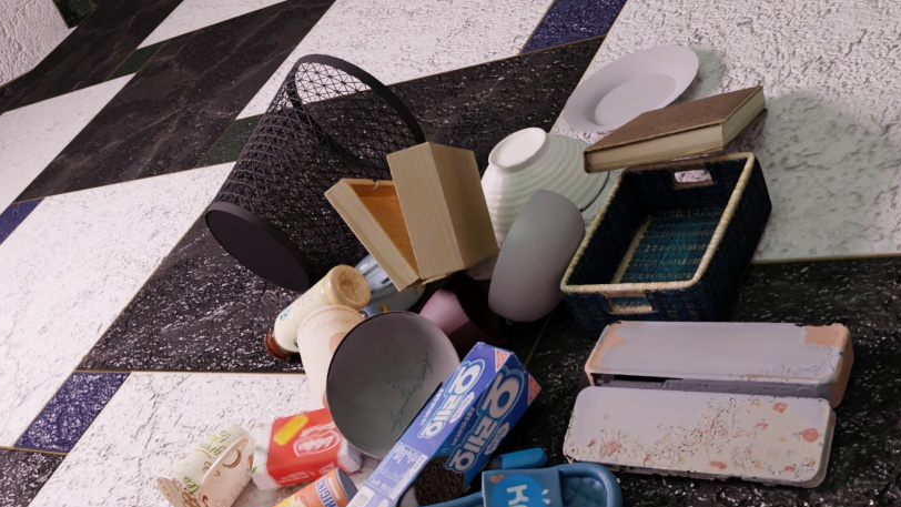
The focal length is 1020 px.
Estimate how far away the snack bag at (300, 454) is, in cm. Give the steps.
Opposite edges: (251, 475), (361, 454)
True size ≈ 11.7 cm
Apparent size = √((361 - 251)² + (475 - 454)²) = 112 px
Distance from the camera = focal length · true size / apparent size = 1020 · 11.7 / 112 = 106.6 cm
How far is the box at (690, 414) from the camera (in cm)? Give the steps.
Opposite edges: (583, 372), (843, 396)
True size ≈ 21.7 cm
Apparent size = √((843 - 583)² + (396 - 372)²) = 261 px
Distance from the camera = focal length · true size / apparent size = 1020 · 21.7 / 261 = 84.8 cm
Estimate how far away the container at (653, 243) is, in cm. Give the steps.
Opposite edges: (752, 154), (588, 333)
True size ≈ 23.4 cm
Apparent size = √((752 - 588)² + (333 - 154)²) = 243 px
Distance from the camera = focal length · true size / apparent size = 1020 · 23.4 / 243 = 98.2 cm
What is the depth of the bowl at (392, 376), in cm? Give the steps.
Opposite edges: (430, 320), (340, 433)
True size ≈ 14.5 cm
Apparent size = √((430 - 340)² + (433 - 320)²) = 144 px
Distance from the camera = focal length · true size / apparent size = 1020 · 14.5 / 144 = 102.7 cm
